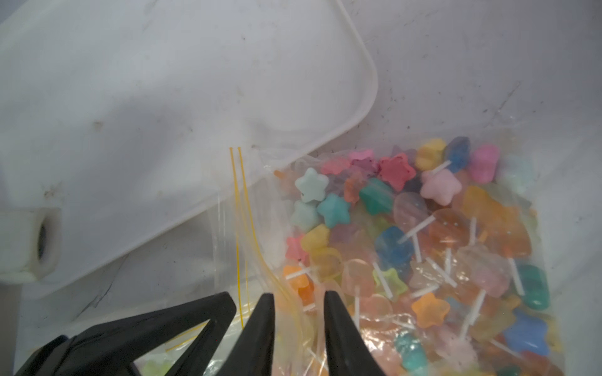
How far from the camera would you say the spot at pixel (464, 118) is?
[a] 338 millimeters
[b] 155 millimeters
b
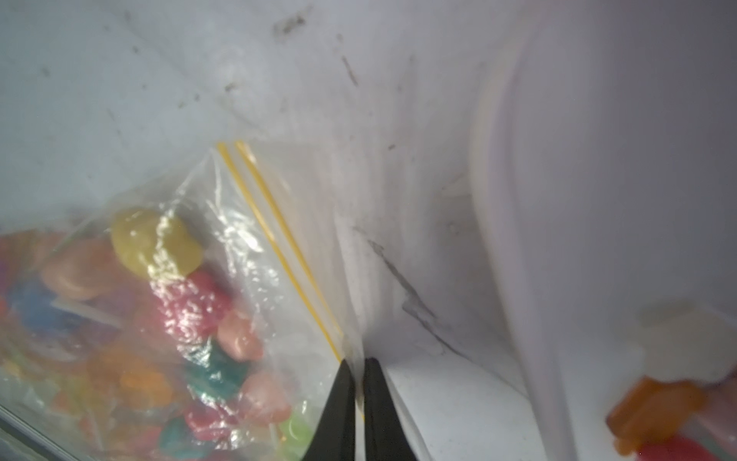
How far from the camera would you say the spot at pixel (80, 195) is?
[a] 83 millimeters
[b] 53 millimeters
a
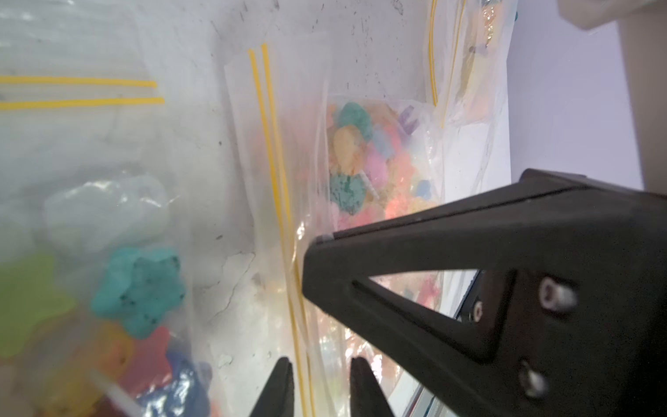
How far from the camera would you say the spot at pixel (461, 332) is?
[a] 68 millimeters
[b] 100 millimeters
b
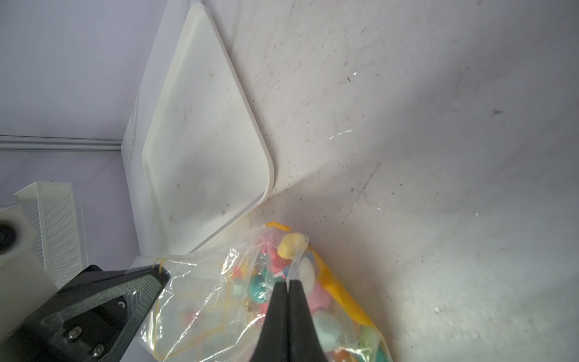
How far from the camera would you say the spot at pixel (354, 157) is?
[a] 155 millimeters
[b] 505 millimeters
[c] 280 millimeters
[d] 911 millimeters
a
